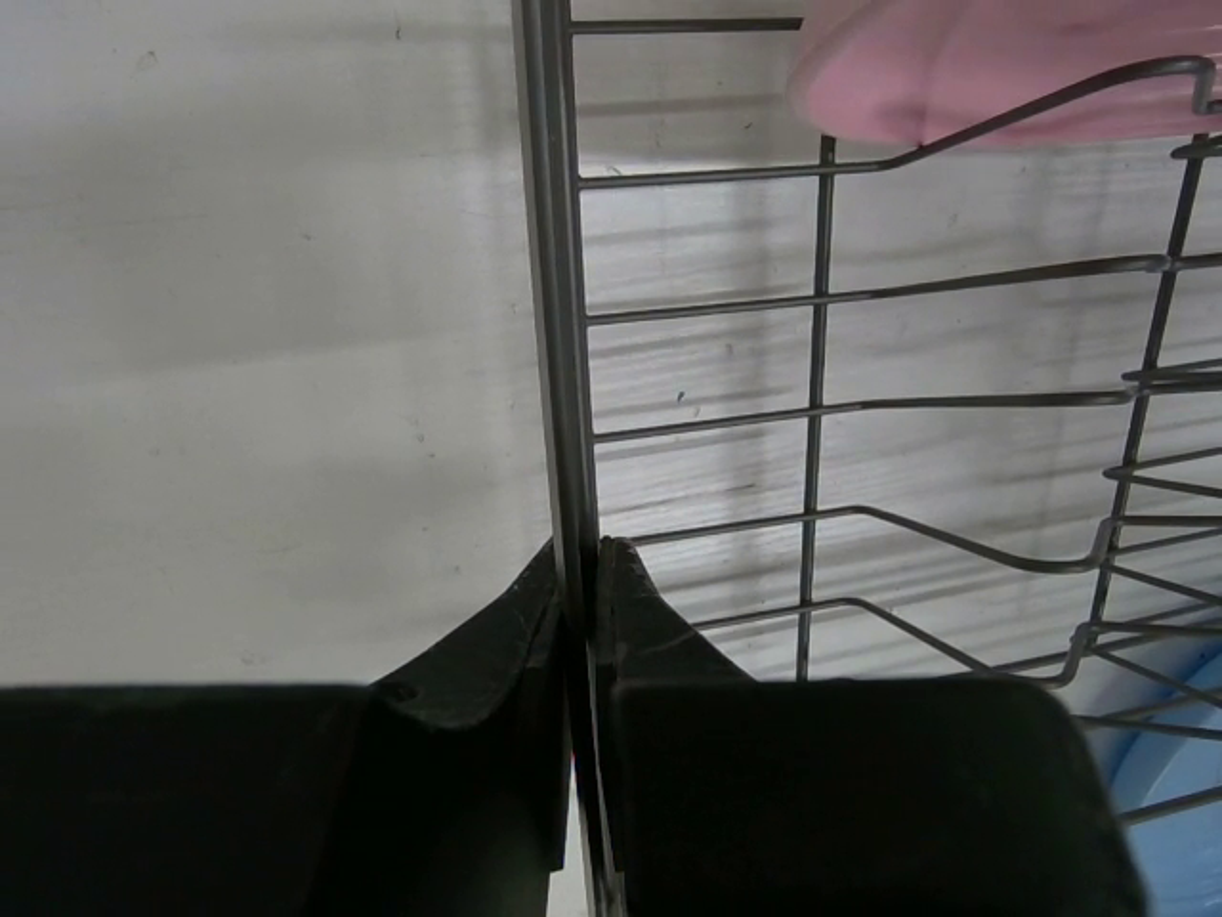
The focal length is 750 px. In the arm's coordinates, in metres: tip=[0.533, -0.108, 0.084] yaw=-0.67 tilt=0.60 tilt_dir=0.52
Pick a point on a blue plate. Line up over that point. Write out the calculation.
Blue plate: at (1177, 849)
Where the gripper would land: (539, 453)
Error right in the picture ≈ 0.312 m
Error up in the picture ≈ -0.238 m
Picture right, in the arm's axes = (cos(yaw), sin(yaw)) = (cos(-0.67), sin(-0.67)) = (0.784, -0.621)
Picture up, in the arm's axes = (-sin(yaw), cos(yaw)) = (0.621, 0.784)
Move = error right × picture right + error up × picture up = 0.312 × (0.784, -0.621) + (-0.238) × (0.621, 0.784) = (0.097, -0.380) m
Target = tip + move = (0.533, -0.108) + (0.097, -0.380) = (0.630, -0.488) m
Distance to move = √(0.097² + (-0.380)²) = 0.392 m
Already lined up (within 0.02 m)? 0.392 ≥ 0.02, so no
